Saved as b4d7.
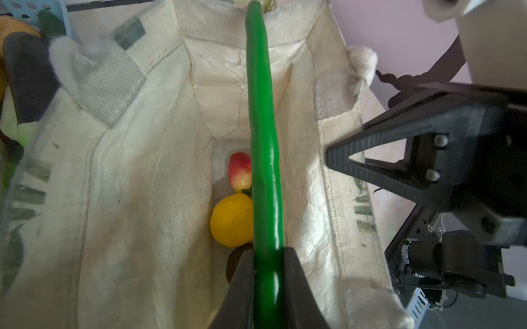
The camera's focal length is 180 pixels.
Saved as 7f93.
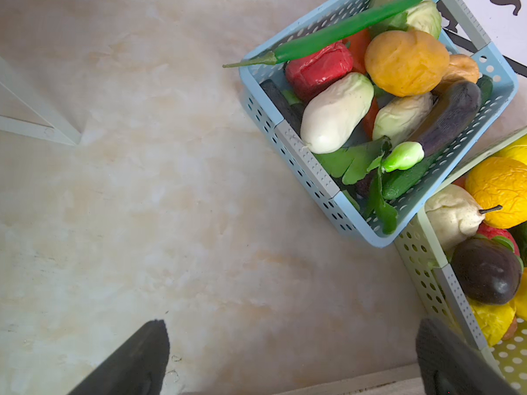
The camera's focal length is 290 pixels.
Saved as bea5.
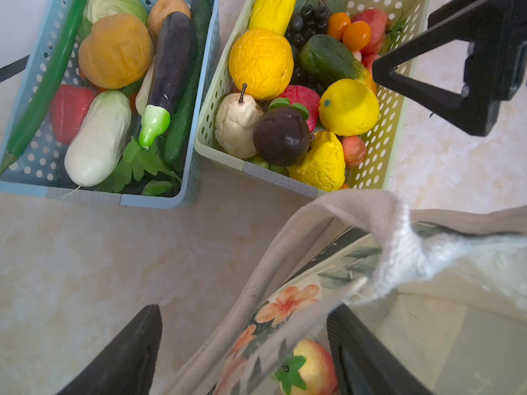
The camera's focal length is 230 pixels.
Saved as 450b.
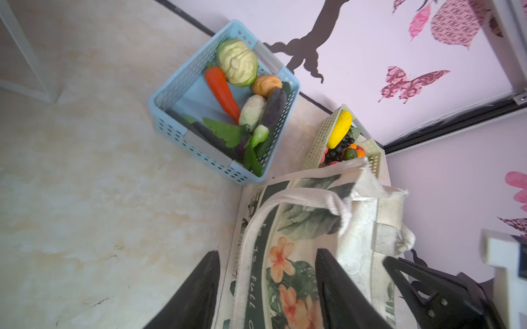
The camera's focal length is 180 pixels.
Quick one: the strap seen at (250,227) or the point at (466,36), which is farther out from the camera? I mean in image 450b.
point at (466,36)
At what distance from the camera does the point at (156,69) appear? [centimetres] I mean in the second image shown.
32.7
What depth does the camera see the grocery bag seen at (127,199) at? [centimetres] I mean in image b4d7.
12.5
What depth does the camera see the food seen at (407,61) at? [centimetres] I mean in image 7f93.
27.9
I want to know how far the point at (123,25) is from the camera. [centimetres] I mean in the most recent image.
35.1
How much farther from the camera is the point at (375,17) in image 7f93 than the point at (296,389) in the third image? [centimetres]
4.3
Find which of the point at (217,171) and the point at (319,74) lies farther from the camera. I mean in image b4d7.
point at (217,171)
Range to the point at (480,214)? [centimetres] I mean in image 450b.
56.7
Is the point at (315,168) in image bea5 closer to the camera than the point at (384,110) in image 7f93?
Yes.
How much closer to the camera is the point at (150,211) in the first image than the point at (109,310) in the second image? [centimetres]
14.7
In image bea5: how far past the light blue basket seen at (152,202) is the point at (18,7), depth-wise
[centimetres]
7.1
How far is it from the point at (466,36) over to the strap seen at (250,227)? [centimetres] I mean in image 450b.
67.4
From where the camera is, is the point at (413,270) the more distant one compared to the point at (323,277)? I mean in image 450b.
Yes.
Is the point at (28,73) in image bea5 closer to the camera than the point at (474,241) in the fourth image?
Yes.
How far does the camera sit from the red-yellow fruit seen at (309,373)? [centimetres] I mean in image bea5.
24.4
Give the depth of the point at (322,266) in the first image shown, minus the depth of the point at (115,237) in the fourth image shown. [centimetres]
-12.2
